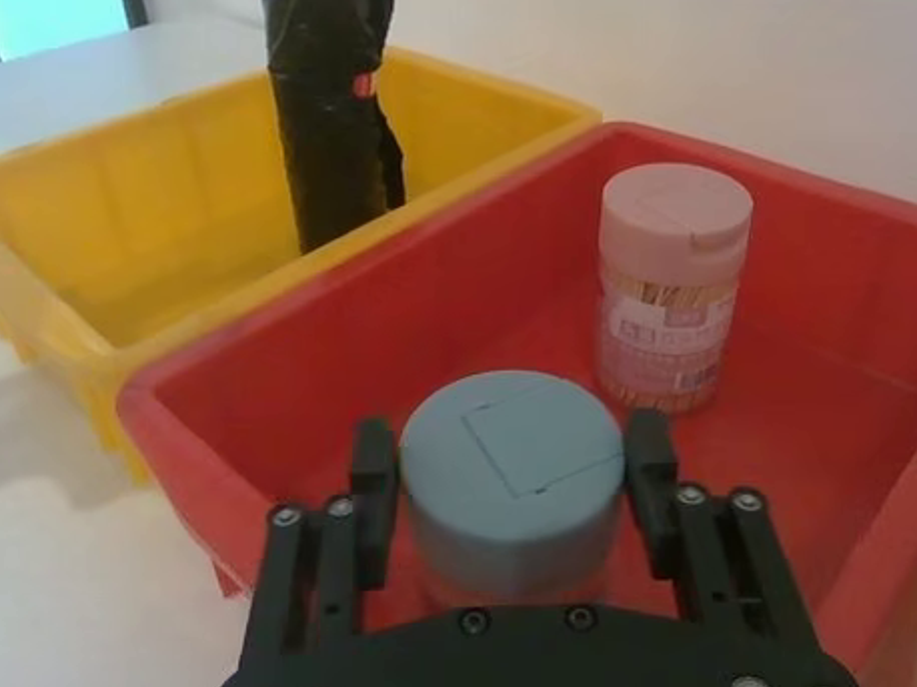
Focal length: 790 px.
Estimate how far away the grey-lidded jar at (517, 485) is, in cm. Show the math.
Physical span: about 4.4 cm
Edge pixels: (405, 485), (621, 485)
Span in the image = 621 - 405 = 216 px
Distance from the camera = focal length * physical span / span in the image = 790 * 4.4 / 216 = 16.1 cm
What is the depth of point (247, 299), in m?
0.24
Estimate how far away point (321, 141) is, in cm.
33.7
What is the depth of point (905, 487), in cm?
17.5
